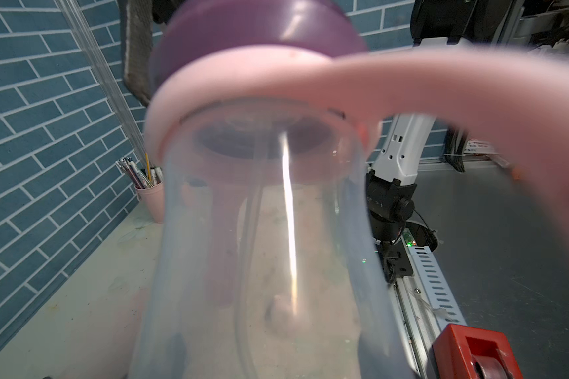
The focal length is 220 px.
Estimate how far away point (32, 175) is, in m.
0.518
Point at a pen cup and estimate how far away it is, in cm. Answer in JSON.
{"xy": [152, 195], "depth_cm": 61.7}
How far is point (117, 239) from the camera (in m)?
0.643
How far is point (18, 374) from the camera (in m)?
0.394
